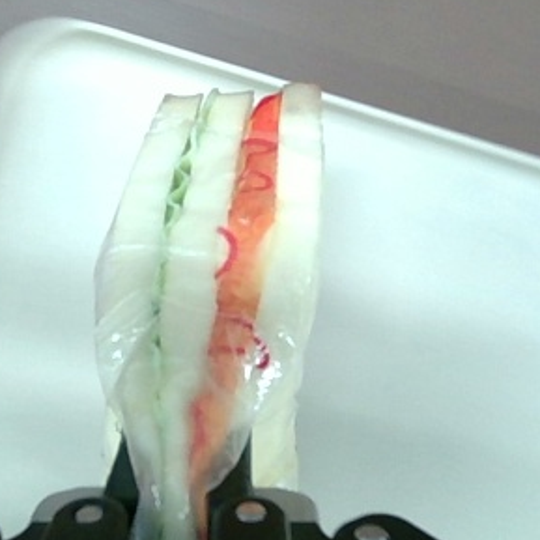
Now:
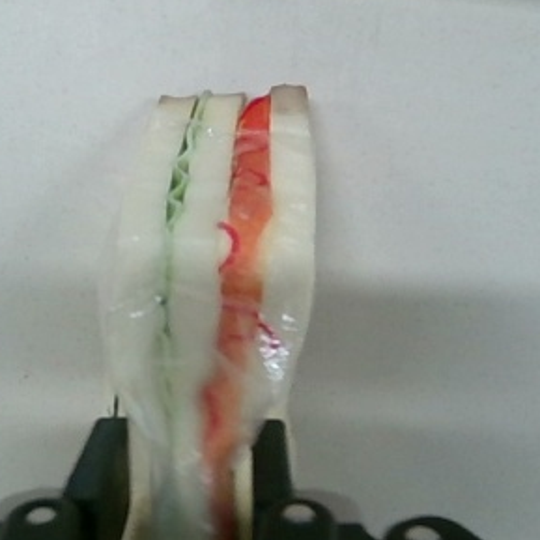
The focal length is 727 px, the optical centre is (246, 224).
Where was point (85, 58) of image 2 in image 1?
[343, 197]
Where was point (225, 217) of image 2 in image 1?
moved
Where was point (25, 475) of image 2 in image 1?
hidden
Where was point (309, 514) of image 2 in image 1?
on the gripper
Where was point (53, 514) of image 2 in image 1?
on the gripper
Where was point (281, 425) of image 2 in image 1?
on the gripper
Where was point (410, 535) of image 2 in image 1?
on the gripper
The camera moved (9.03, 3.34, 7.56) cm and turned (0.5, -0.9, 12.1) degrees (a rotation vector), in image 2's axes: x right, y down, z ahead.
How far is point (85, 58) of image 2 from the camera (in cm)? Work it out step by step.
Match in image 1: (343, 197)
Lens distortion: small
Corrected for the turn = (343, 197) rotated by (-0.5, 0.9, -12.1) degrees = (347, 182)
Disparity in x = 347 - 85 = 262 px
Pixels from centre = 347 - 246 = 101 px
Depth = (focal length * move right - pixels from centre * move ahead) / disparity = (727 * 9.03 - 101 * 7.56) / 262 = (6564.81 - 763.56) / 262 = 5801.25 / 262 = 22.1 cm
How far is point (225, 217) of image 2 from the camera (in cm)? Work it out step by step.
Match in image 1: it moved, so can't triangulate
Depth ~ 15.6 cm
